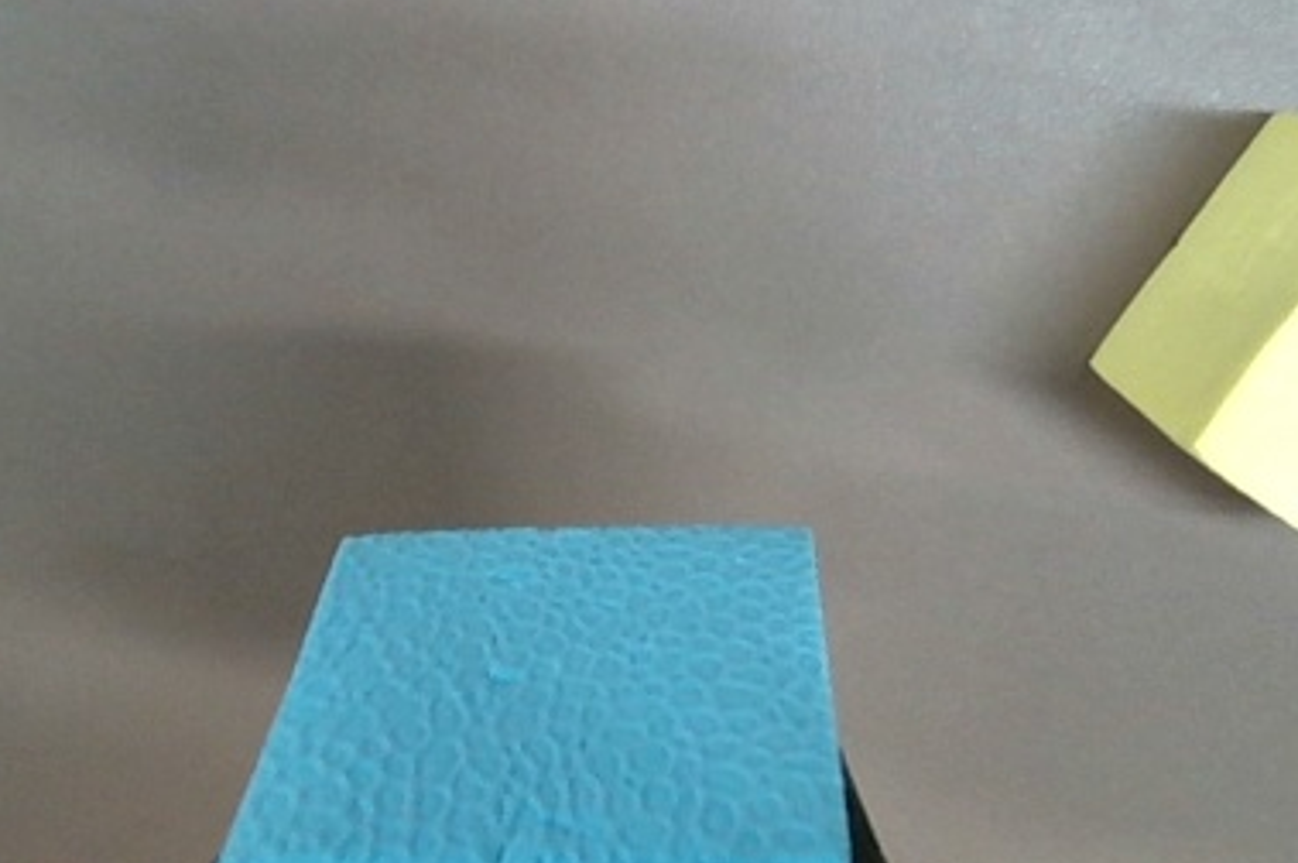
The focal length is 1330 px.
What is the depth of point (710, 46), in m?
0.26
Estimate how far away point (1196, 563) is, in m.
0.28
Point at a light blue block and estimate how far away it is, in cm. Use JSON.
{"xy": [535, 857], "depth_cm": 11.7}
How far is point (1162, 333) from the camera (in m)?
0.25
